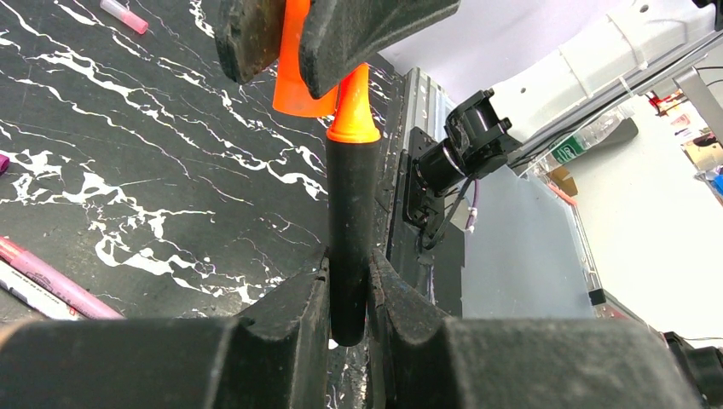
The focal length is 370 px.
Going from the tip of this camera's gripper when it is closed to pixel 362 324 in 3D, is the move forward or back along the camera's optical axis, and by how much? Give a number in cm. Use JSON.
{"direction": "back", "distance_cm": 1.9}

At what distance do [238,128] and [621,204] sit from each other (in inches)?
108.93

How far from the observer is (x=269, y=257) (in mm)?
328

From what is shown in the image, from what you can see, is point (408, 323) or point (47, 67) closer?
point (408, 323)

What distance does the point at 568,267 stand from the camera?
28.81 inches

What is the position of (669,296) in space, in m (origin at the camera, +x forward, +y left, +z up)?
(1.936, -1.676, -0.473)

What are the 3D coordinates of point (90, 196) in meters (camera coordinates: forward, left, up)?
(0.261, 0.189, 0.008)

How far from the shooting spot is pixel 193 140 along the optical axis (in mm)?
337

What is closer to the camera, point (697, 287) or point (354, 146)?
point (354, 146)

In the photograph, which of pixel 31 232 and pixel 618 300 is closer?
pixel 31 232

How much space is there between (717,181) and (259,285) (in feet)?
9.254

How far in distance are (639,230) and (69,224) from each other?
277.8 centimetres

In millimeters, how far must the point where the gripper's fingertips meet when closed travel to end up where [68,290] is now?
187

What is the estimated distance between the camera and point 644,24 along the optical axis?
0.341 metres

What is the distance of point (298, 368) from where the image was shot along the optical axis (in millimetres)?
55

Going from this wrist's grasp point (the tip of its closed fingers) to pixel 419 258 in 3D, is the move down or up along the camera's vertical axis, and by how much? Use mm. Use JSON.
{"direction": "down", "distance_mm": 45}

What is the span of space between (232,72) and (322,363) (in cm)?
7.4

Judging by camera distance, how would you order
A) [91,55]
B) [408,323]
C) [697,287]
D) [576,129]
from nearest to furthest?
[408,323] < [91,55] < [576,129] < [697,287]

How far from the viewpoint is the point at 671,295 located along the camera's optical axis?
193.2cm

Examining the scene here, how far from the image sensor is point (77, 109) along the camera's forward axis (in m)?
0.284

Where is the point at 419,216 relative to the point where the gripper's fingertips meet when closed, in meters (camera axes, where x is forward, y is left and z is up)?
(0.340, -0.088, 0.007)

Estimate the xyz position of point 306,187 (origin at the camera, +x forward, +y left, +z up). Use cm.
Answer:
(39.6, 5.2, 2.3)

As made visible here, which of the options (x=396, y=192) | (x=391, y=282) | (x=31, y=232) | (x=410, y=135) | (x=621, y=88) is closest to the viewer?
(x=391, y=282)

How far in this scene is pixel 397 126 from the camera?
0.587m

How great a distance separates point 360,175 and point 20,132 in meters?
0.279

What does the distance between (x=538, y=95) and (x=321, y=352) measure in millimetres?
409

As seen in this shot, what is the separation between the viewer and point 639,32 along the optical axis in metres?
0.343
